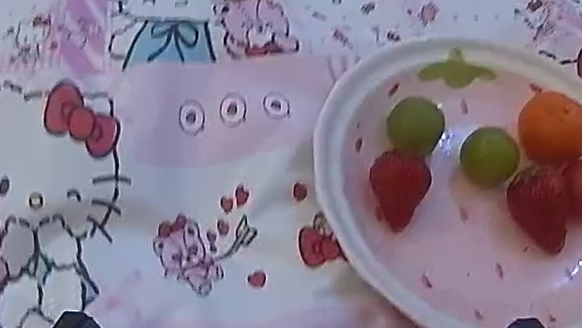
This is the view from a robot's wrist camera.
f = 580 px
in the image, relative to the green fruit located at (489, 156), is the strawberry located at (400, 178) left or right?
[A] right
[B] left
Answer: [B]
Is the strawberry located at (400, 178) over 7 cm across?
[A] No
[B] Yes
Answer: [A]
